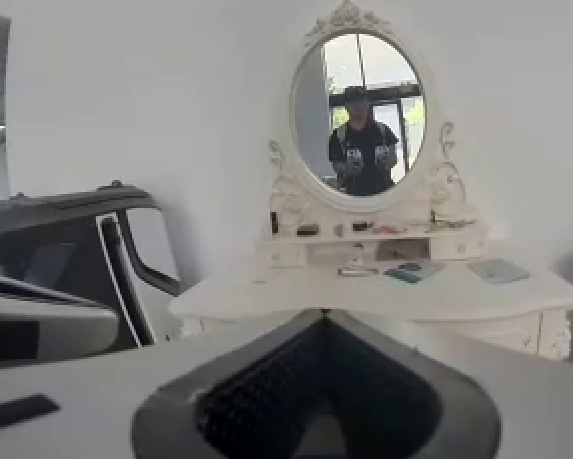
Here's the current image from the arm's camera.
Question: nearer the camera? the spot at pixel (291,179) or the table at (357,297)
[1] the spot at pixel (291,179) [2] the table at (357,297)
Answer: 2

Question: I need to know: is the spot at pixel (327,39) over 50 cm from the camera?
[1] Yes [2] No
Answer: 1

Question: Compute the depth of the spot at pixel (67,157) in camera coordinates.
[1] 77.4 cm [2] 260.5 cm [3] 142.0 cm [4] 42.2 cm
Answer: 3

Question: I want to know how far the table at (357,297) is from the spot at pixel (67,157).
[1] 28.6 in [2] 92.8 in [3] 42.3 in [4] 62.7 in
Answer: 4

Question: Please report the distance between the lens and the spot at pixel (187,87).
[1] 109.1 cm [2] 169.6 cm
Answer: 1

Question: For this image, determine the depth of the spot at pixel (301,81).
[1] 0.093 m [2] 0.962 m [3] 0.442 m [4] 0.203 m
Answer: 2

